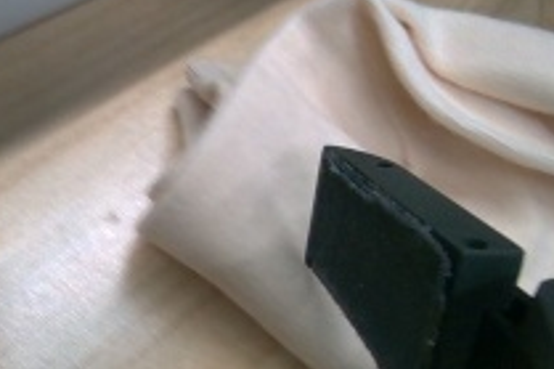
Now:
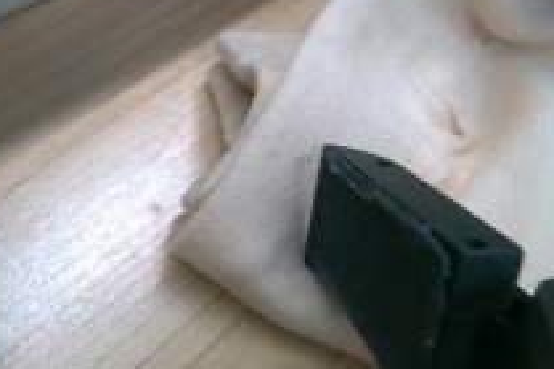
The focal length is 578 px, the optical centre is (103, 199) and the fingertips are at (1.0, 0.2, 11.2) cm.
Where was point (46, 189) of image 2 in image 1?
[17, 201]
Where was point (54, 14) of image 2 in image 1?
[30, 41]
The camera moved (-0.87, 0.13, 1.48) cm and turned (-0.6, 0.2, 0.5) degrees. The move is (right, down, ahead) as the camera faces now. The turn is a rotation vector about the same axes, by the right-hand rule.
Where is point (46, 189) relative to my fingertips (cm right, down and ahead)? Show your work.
Match in image 1: (17, 201)
Lens distortion: small
Without the rotation = (17, 201) rotated by (0.6, -0.2, -0.5) degrees = (15, 196)
Parallax in x = 15 − 46 = -31 px
Pixels from centre = 15 − 103 = -88 px
Depth = (focal length × move right − pixels from centre × move ahead) ÷ parallax = (578 × (-0.87) − (-88) × 1.48) ÷ (-31) = (-502.86 − (-130.24)) ÷ (-31) = -372.62 ÷ (-31) = 12.0 cm
Right of the camera = (x − centre x) × depth ÷ focal length = (46 − 103) × 12.0 ÷ 578 = -1.2 cm
Down from the camera = (y − centre y) × depth ÷ focal length = (189 − 199) × 12.0 ÷ 578 = -0.2 cm
Offset = (right, down, depth) − fingertips = (-1.2, -0.2, 12.0) − (1.0, 0.2, 11.2) = (-2.2, -0.4, 0.8) cm
Would closing now pinch that exact spot? maybe
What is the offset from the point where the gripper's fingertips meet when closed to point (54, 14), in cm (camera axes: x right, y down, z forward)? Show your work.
Match in image 1: (30, 41)
Lens distortion: small
Without the rotation = (30, 41) rotated by (0.6, -0.2, -0.5) degrees = (26, 35)
Parallax in x = 26 − 54 = -28 px
Pixels from centre = 26 − 103 = -77 px
Depth = (focal length × move right − pixels from centre × move ahead) ÷ parallax = (578 × (-0.87) − (-77) × 1.48) ÷ (-28) = (-502.86 − (-113.96)) ÷ (-28) = -388.9 ÷ (-28) = 13.9 cm
Right of the camera = (x − centre x) × depth ÷ focal length = (54 − 103) × 13.9 ÷ 578 = -1.2 cm
Down from the camera = (y − centre y) × depth ÷ focal length = (14 − 199) × 13.9 ÷ 578 = -4.4 cm
Offset = (right, down, depth) − fingertips = (-1.2, -4.4, 13.9) − (1.0, 0.2, 11.2) = (-2.2, -4.6, 2.7) cm
Would closing now pinch that exact spot? no
